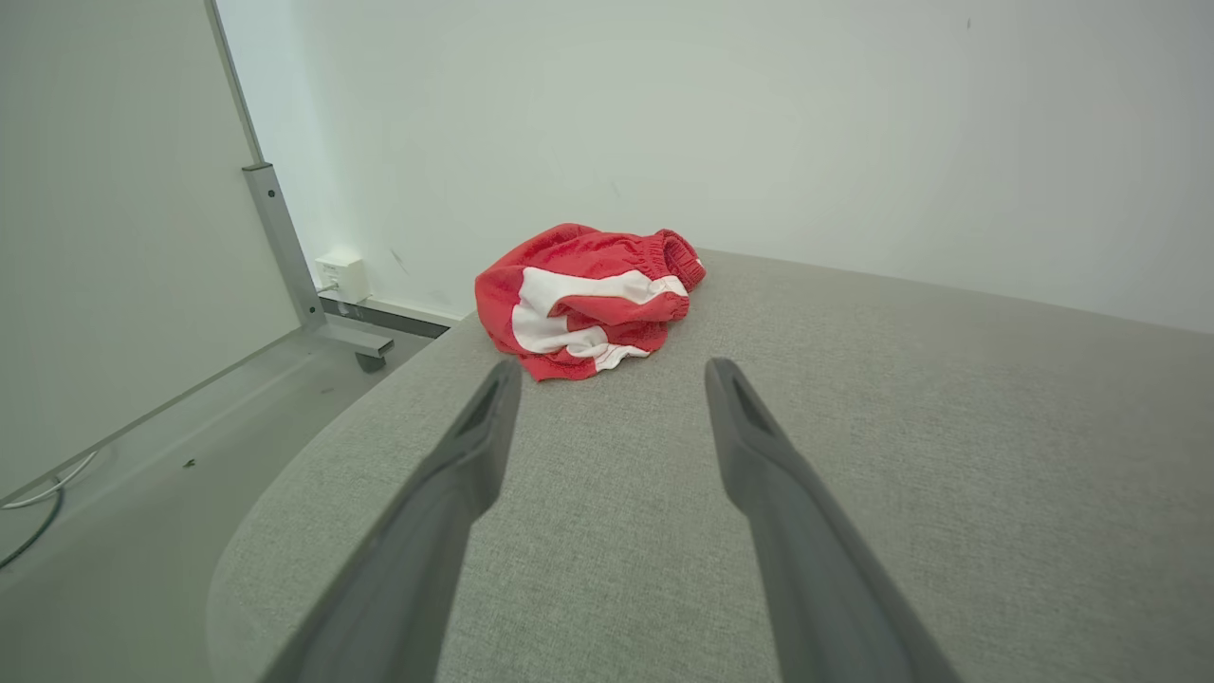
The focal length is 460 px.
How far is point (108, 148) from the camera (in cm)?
57.2
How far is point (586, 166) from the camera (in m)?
0.701
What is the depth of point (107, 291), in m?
0.609
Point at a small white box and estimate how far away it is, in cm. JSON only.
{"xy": [339, 267], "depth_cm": 95.2}
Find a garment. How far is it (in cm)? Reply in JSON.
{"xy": [583, 292], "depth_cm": 29.6}
